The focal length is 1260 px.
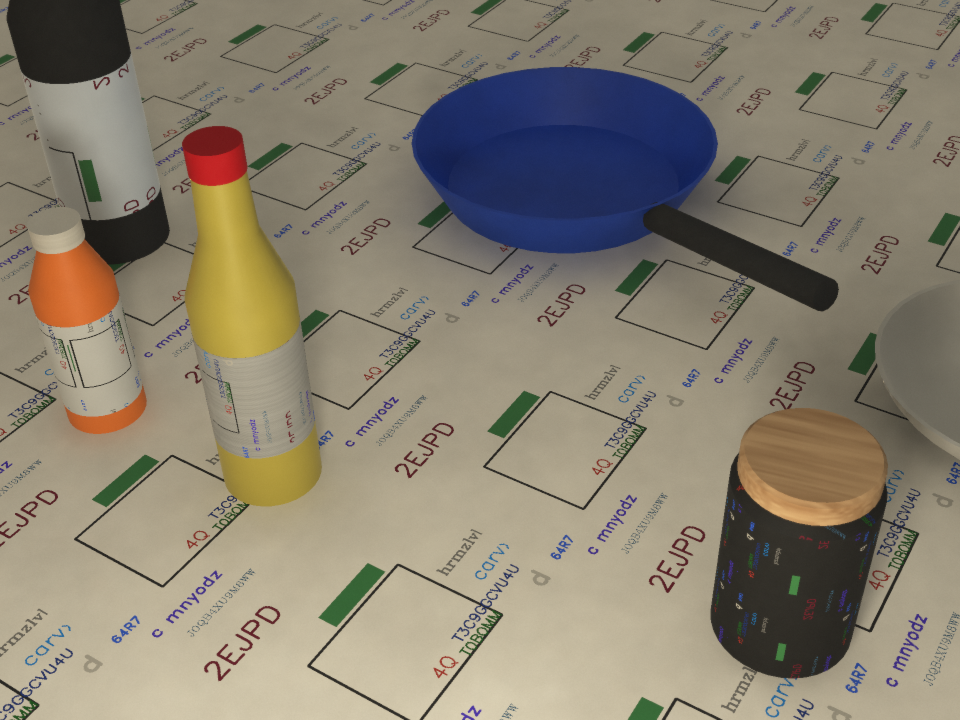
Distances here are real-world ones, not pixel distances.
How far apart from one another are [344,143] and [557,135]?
0.18 metres

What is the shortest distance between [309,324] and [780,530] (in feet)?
1.36

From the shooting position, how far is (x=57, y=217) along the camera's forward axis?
2.409ft

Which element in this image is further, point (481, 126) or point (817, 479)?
point (481, 126)

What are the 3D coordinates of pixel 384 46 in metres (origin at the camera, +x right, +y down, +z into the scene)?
(-0.093, -0.305, 1.224)

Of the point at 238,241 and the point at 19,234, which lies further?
the point at 19,234

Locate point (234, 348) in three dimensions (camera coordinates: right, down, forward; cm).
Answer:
(-13.2, -0.6, 67.4)

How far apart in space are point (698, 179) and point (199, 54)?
54.5cm

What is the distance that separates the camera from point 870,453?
23.19 inches

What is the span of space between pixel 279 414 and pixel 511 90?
1.552ft

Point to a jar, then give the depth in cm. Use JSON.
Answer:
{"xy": [797, 541], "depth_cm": 57.7}

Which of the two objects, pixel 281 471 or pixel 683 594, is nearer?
pixel 683 594

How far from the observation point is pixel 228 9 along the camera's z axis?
4.266ft

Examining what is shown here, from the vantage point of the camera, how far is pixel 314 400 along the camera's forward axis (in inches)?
32.46

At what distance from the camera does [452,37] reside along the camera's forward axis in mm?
1236

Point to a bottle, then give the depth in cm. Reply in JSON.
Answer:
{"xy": [247, 332], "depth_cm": 66.8}

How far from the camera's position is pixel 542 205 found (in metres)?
0.99

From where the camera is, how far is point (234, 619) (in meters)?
0.69

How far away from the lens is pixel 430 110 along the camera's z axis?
1.03 metres
